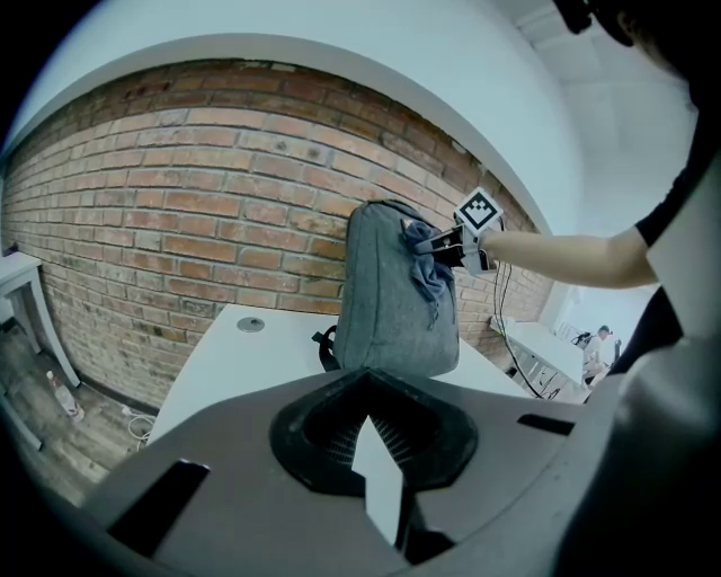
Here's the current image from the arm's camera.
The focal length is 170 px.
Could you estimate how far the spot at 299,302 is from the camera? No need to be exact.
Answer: Approx. 48 centimetres.
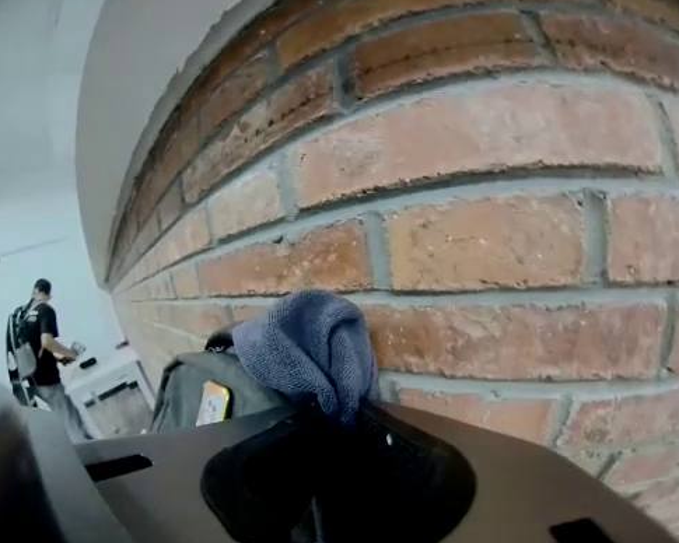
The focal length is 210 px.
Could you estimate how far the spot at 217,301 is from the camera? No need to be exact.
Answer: Approx. 24 centimetres.
